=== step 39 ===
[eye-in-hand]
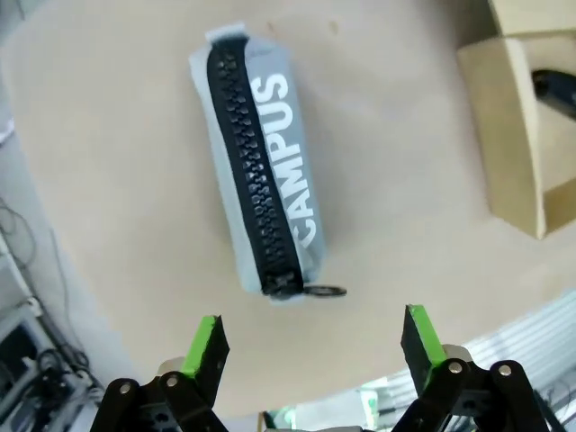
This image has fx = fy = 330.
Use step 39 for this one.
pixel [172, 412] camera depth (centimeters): 8
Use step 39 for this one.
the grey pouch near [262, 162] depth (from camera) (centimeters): 21
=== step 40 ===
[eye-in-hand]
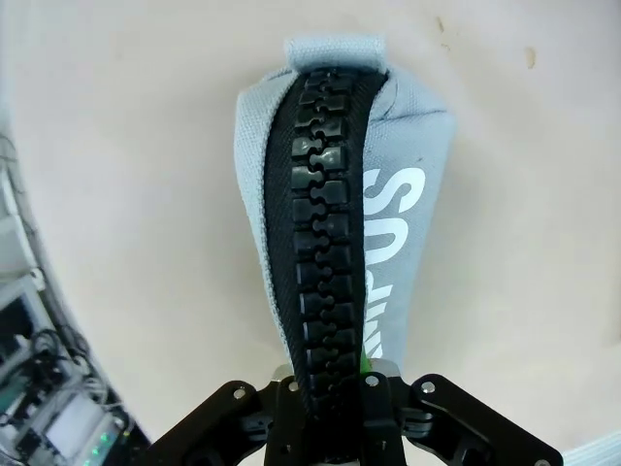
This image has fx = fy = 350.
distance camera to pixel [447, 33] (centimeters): 16
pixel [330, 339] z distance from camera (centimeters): 9
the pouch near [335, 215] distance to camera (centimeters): 8
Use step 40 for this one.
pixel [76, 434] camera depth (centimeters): 123
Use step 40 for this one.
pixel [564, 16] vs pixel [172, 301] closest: pixel [564, 16]
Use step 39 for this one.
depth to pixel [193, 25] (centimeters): 26
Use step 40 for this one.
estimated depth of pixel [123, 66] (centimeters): 18
